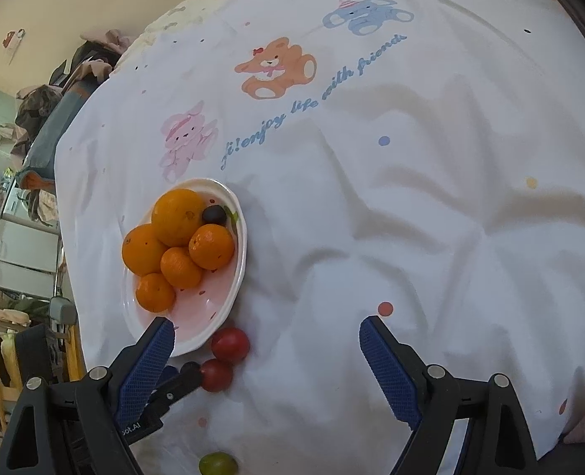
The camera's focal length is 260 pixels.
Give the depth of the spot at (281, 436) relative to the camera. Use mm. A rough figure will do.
150

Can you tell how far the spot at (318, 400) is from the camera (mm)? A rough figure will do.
151

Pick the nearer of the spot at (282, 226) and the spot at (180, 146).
spot at (282, 226)

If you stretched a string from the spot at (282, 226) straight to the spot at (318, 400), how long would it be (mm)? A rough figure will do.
141

